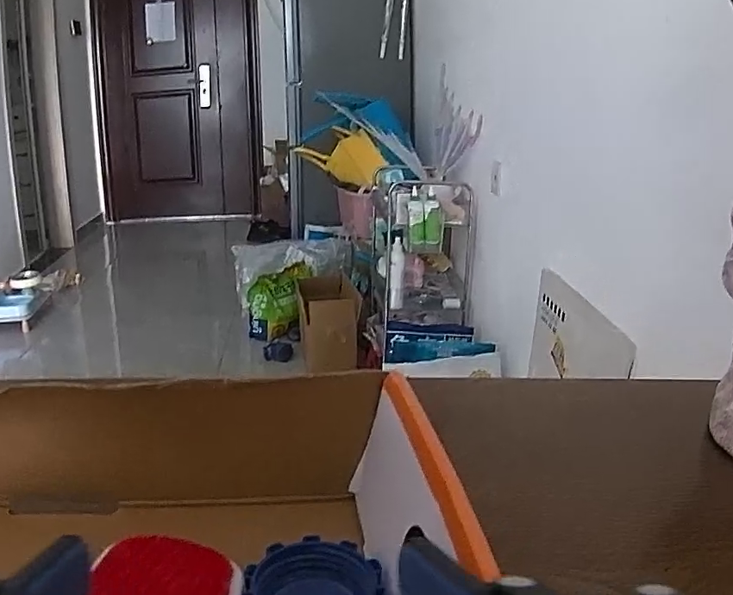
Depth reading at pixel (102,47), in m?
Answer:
Around 4.12 meters
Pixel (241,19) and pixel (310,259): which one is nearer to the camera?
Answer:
Pixel (310,259)
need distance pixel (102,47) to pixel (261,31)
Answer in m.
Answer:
Around 1.15 meters
